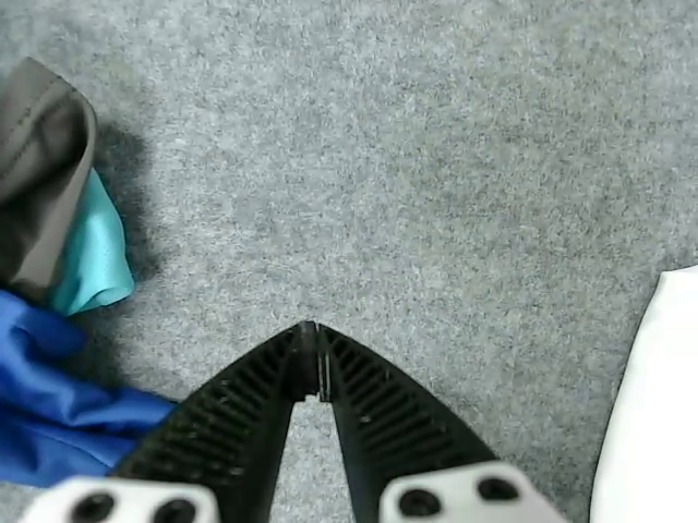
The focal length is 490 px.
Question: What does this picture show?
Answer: A black and white gripper reaches over a speckled grey surface, with brown, teal and blue fabric on the left and a white item at the right edge.

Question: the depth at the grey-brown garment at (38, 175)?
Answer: Around 18.2cm

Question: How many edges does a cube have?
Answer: A cube has twelve edges.

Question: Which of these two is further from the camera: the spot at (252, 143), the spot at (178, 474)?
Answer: The spot at (252, 143)

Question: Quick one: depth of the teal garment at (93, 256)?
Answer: Around 19.0cm

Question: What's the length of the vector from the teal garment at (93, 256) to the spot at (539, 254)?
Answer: Around 18.1cm

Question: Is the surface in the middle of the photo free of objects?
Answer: Yes, the middle of the surface is clear apart from the gripper reaching in from below.

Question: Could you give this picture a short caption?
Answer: Robot gripper over grey felt with colourful fabrics

